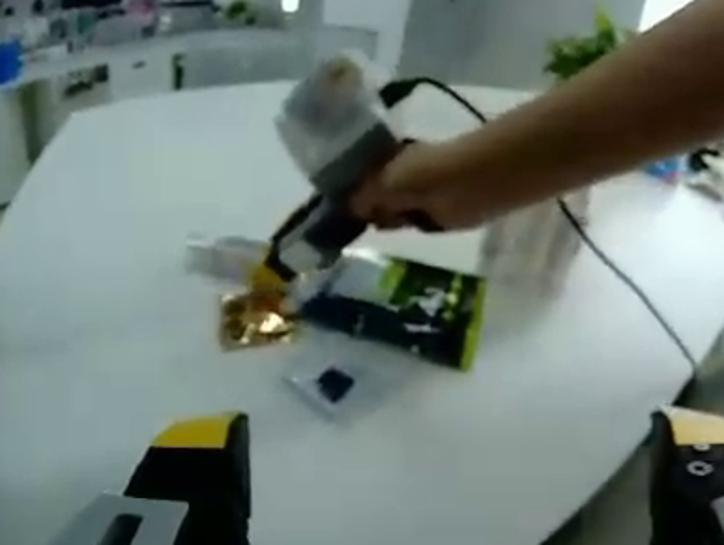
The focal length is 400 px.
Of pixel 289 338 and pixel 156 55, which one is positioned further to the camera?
pixel 156 55

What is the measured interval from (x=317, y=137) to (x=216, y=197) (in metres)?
0.289

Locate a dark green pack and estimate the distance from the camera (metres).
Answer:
(403,306), 0.337 metres

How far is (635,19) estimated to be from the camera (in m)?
1.590

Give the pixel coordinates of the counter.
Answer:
[81, 330]

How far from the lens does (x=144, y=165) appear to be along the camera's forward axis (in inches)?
21.24

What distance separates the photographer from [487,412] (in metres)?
0.257

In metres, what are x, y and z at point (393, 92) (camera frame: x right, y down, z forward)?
(0.017, -0.113, 0.233)

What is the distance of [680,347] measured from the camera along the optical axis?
0.998ft

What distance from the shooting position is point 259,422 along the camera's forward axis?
24.2 cm

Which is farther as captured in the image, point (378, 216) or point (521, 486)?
point (378, 216)

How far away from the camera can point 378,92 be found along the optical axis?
233 millimetres

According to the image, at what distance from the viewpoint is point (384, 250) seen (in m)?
0.410

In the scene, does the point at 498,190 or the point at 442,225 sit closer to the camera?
the point at 498,190

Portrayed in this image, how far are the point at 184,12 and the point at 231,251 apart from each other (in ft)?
15.723

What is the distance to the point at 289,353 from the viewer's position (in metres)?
0.292

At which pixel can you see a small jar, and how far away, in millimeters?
[221, 251], 350 millimeters

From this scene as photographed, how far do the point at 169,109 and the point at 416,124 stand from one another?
57.8cm

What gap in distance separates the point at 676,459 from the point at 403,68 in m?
3.860

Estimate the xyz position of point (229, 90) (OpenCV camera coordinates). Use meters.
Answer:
(-0.378, -0.474, 0.954)
